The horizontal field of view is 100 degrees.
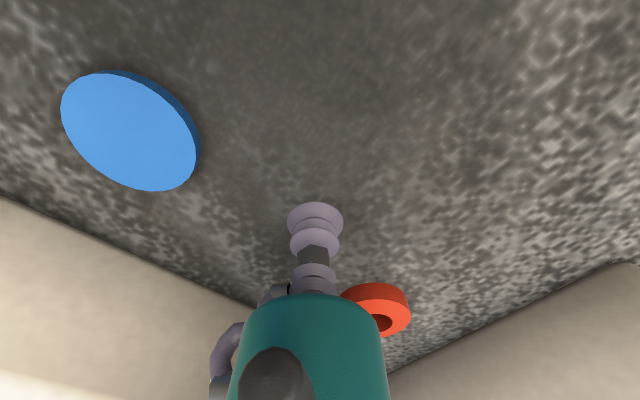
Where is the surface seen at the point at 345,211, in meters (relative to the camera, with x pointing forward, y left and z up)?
(0.115, -0.011, -0.005)

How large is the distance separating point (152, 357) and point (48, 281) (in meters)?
0.049

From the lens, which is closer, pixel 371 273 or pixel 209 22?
pixel 209 22

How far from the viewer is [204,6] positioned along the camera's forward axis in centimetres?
7.3

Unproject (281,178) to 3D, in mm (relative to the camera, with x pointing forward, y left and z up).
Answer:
(105, 15, 8)

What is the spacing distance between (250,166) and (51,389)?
97 millimetres

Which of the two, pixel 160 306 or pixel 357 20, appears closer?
pixel 357 20

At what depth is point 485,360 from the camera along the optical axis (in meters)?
0.156

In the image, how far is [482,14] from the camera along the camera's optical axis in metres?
0.073

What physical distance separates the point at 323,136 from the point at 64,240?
0.384 feet

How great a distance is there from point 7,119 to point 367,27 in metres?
0.123

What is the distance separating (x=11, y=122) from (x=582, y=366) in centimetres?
24.8

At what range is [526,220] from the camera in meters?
0.117

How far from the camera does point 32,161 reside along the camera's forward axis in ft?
0.336

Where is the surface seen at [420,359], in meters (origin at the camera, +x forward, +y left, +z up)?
(0.192, -0.071, -0.113)

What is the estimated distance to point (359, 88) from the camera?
0.279 ft

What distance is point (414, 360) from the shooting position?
197mm

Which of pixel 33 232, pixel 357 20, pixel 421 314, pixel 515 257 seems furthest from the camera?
pixel 421 314

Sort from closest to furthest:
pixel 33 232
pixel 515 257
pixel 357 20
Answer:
pixel 357 20, pixel 33 232, pixel 515 257

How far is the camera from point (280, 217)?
0.386 ft

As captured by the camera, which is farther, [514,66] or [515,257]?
[515,257]

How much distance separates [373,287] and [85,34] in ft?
0.484

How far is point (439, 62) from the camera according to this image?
8.0 centimetres
